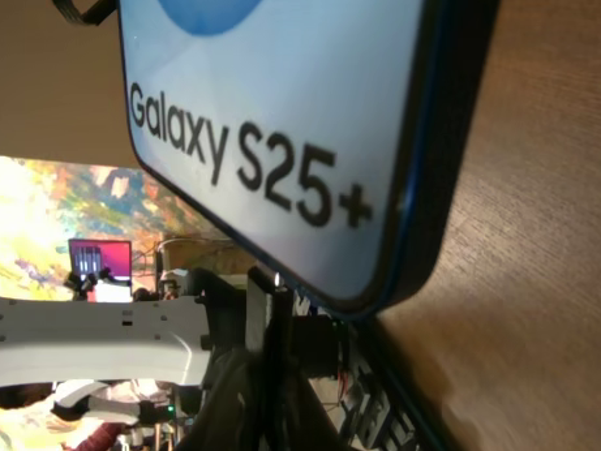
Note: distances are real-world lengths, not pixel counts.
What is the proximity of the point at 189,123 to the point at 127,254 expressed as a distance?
252.1 cm

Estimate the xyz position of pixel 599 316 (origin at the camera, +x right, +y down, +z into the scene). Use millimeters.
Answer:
(157, 48, 233)

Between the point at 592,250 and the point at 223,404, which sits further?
the point at 592,250

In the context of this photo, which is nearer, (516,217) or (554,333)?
(554,333)

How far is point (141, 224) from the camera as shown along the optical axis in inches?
97.54

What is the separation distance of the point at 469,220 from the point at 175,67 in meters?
0.29

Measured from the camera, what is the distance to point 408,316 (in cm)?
37.6

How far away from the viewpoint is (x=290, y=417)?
6.6cm

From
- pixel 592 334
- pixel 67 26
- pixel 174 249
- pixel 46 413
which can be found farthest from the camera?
pixel 46 413

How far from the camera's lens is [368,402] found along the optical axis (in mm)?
376

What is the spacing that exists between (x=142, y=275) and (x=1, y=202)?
0.86 m

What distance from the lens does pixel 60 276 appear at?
247.4 centimetres

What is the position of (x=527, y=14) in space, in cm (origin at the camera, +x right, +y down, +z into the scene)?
(14.4, -13.5, 27.6)

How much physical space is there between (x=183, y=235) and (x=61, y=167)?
0.78m

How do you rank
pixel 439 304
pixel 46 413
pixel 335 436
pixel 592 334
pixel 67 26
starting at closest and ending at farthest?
pixel 335 436, pixel 592 334, pixel 439 304, pixel 67 26, pixel 46 413

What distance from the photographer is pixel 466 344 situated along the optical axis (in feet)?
1.03

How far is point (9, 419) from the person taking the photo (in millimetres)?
2881

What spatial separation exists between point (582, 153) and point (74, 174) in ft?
8.11

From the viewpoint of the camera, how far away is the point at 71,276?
236.5 centimetres

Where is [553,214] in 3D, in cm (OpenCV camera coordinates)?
(14.8, -0.7, 25.7)

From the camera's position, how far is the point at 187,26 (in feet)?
0.20

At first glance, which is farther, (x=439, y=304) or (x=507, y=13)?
(x=439, y=304)
